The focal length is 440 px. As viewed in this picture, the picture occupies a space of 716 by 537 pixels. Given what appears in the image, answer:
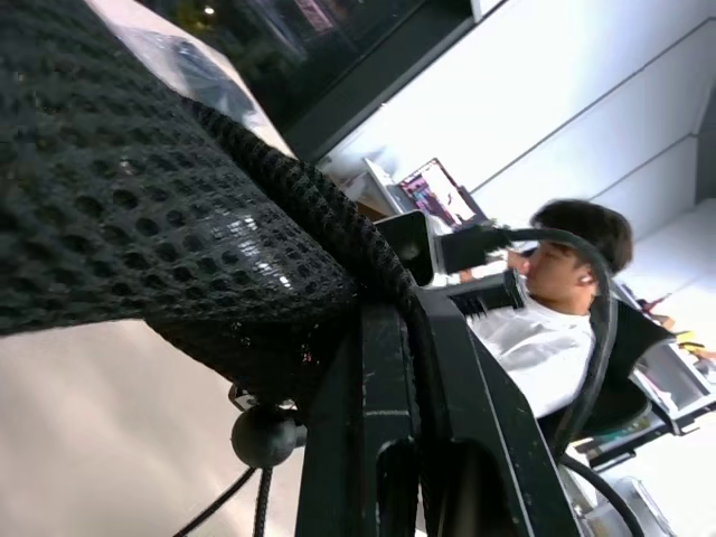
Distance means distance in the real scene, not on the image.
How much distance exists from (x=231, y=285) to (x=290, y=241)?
0.044 ft

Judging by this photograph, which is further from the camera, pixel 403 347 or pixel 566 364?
pixel 566 364

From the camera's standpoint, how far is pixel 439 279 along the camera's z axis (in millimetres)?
185

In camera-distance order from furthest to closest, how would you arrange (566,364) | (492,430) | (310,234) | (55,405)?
(566,364)
(55,405)
(310,234)
(492,430)

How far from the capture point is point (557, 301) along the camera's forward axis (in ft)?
3.196

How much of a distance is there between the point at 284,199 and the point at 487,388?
0.162 feet

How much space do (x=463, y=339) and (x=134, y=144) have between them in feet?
0.186

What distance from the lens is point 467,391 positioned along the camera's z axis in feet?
0.205

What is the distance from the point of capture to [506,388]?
0.215ft

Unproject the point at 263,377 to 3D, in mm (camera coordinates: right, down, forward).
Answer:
(-21, 24, 99)

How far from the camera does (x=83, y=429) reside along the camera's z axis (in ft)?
0.659

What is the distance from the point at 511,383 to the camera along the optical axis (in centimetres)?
6.7

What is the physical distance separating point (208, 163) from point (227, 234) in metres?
0.012

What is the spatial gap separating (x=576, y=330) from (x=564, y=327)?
28 mm

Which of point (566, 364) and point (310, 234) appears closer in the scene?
point (310, 234)

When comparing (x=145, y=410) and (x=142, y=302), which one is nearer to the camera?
(x=142, y=302)

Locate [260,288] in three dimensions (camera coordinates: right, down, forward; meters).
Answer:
(-0.015, 0.003, 0.068)

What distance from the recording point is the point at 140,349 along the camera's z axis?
0.254m

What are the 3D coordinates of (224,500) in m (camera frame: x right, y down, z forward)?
(-0.069, 0.119, 0.228)

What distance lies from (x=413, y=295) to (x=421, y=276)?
0.105m

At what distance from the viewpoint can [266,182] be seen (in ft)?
0.283

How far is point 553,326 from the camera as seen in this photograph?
928mm

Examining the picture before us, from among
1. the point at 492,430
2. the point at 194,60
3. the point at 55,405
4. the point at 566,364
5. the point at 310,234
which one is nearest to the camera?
the point at 492,430
